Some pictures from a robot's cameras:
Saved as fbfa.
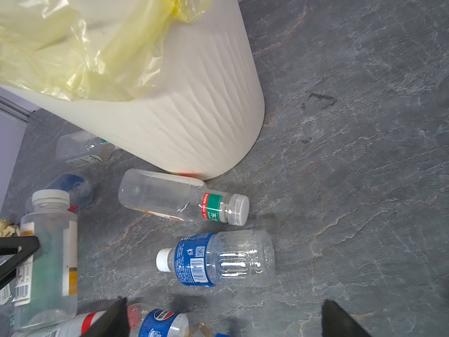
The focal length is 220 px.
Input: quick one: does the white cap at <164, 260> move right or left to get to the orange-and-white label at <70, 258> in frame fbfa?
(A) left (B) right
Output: A
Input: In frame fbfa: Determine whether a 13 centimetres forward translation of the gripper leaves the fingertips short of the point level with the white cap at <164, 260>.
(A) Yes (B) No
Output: A
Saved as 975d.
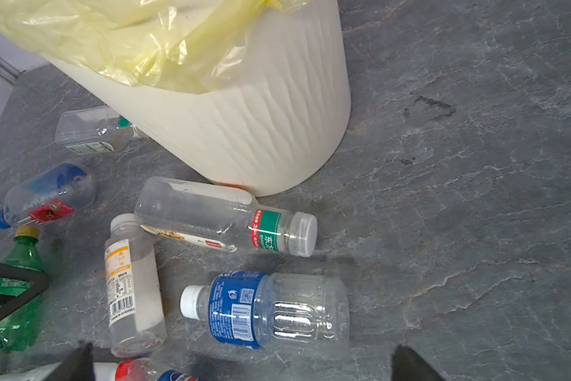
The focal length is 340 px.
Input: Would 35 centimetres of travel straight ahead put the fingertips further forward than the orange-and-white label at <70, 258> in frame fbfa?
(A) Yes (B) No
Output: A
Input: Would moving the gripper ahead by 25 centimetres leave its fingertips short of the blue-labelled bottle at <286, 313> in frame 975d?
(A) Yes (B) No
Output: B
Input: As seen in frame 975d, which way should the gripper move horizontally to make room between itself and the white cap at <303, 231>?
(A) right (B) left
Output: B
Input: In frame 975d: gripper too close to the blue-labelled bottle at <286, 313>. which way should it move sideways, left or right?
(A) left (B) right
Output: A
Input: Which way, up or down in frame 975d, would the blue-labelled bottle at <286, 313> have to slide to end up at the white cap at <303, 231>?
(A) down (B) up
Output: B
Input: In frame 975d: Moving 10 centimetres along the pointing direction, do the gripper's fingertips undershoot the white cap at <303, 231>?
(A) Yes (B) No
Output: A
